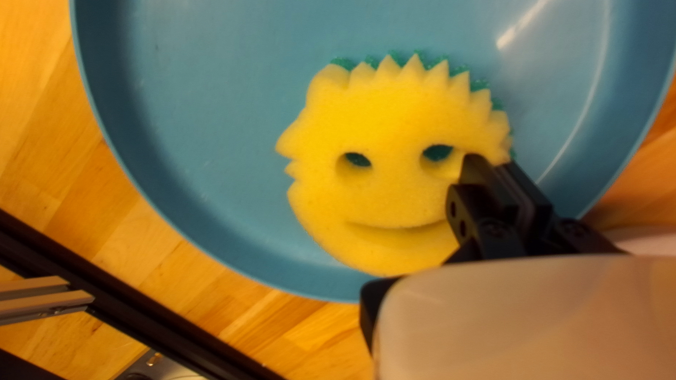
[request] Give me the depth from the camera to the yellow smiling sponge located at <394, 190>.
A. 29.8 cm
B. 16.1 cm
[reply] B. 16.1 cm
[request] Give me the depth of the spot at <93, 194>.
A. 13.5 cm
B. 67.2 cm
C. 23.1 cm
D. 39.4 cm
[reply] C. 23.1 cm
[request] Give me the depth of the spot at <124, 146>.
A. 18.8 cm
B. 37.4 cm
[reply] A. 18.8 cm
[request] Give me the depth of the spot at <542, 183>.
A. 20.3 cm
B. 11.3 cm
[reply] A. 20.3 cm
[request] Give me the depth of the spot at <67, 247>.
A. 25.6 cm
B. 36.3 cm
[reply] A. 25.6 cm
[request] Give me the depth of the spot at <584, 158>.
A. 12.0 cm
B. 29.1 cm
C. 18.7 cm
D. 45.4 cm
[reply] C. 18.7 cm
